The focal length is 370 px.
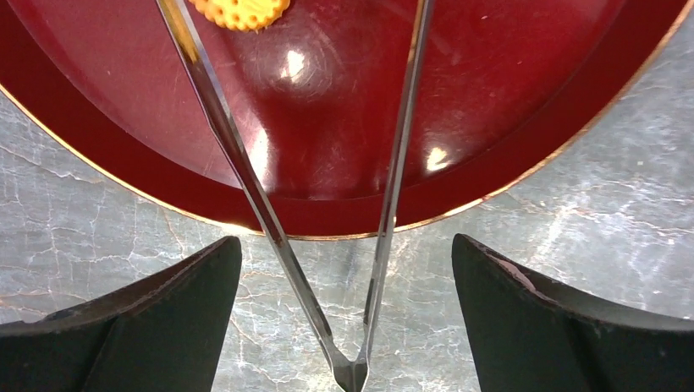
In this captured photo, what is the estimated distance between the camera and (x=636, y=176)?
18.6 centimetres

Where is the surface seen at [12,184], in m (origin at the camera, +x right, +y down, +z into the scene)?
(-0.175, -0.006, 0.190)

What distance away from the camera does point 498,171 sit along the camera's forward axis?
165 mm

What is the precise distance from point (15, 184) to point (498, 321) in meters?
0.237

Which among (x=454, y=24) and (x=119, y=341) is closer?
(x=119, y=341)

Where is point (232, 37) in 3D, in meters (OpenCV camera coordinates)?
(-0.050, -0.070, 0.161)

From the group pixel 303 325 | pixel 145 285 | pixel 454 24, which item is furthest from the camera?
pixel 303 325

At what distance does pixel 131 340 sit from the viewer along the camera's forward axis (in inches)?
2.94

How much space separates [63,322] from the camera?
0.227 ft

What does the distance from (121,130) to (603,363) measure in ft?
0.649

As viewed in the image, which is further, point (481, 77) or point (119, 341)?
point (481, 77)

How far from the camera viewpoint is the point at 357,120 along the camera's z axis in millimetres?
173

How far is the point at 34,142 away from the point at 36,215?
4.2 cm

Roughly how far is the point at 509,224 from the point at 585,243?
4.6 cm

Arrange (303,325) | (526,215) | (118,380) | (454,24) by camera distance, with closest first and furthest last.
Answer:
(118,380) < (454,24) < (526,215) < (303,325)

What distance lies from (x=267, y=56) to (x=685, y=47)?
0.620ft

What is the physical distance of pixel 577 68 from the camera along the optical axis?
16.1cm

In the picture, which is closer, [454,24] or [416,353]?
[454,24]

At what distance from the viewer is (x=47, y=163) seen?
18.6 centimetres

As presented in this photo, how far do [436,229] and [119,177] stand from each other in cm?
15.5

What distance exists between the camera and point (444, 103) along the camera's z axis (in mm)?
170

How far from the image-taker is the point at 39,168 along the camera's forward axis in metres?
0.187

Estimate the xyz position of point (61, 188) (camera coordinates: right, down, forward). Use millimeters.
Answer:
(-150, -4, 191)
